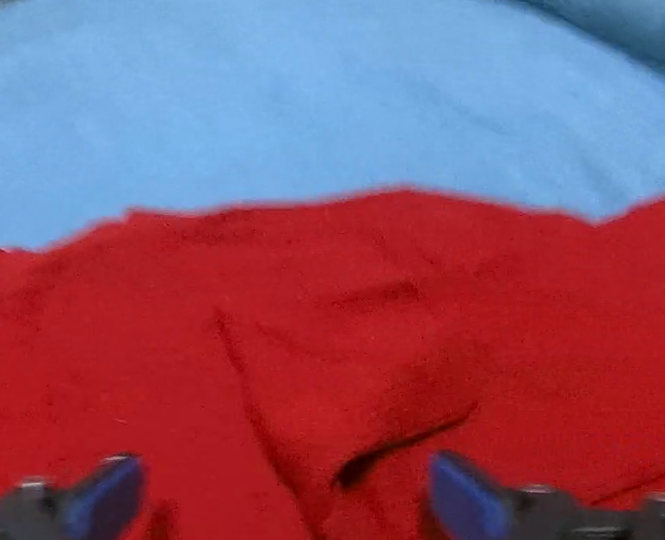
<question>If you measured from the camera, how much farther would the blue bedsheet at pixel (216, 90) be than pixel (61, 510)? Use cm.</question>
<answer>About 31.4 cm</answer>
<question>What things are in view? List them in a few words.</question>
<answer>Red cloth, light blue cloth, two gripper fingertips</answer>
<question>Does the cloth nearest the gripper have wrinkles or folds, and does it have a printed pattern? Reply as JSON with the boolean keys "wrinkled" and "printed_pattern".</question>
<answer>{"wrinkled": true, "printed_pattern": false}</answer>
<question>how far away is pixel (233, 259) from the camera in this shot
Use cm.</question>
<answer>About 24.8 cm</answer>
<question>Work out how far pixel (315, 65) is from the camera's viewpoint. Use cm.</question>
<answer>About 44.0 cm</answer>
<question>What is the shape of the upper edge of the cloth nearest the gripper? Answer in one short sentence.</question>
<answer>Its upper edge is an uneven, wavy line.</answer>
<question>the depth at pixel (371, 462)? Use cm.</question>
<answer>About 17.1 cm</answer>
